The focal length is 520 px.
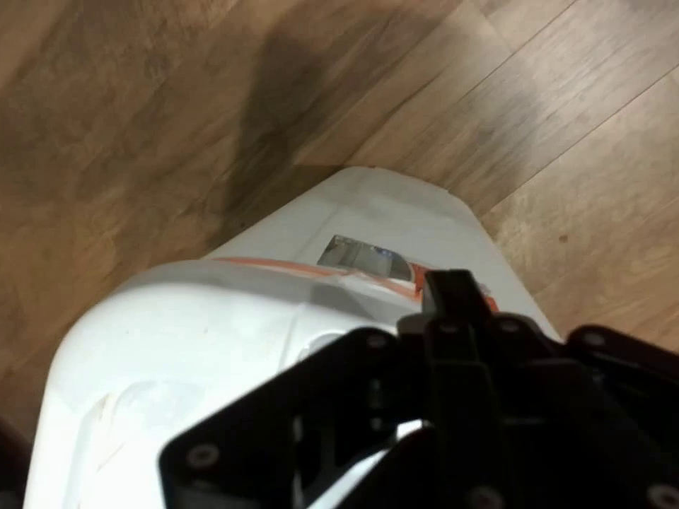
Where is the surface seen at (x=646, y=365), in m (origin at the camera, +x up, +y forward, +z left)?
(-0.024, 0.109, -0.066)

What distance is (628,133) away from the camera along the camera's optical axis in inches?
27.26

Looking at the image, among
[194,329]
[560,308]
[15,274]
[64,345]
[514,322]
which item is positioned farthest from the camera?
[15,274]

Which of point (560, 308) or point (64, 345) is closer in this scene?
point (64, 345)

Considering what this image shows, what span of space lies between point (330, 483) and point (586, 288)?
74.7 cm

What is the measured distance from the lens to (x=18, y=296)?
921 millimetres

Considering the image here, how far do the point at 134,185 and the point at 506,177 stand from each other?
1.862 ft

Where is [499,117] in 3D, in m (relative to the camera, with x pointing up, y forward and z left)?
(0.190, 0.715, -0.223)

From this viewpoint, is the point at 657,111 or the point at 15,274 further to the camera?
the point at 15,274

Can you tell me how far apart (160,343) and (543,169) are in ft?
2.121

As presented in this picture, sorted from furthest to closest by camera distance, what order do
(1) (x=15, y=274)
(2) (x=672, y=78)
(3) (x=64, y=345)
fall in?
(1) (x=15, y=274), (2) (x=672, y=78), (3) (x=64, y=345)

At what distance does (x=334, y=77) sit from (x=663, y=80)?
17.22 inches

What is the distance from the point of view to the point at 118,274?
880 mm

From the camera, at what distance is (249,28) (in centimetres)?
73.3

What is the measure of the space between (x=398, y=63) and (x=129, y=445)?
624mm

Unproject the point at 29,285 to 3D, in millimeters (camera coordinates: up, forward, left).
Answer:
(-54, 911, 532)

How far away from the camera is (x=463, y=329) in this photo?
0.126 m

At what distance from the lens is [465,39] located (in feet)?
2.272

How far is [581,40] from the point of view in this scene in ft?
2.199

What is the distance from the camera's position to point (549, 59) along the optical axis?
2.240 feet

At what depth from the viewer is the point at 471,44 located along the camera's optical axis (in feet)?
2.275

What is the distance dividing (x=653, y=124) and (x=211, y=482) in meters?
0.776

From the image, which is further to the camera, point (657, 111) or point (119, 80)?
point (119, 80)
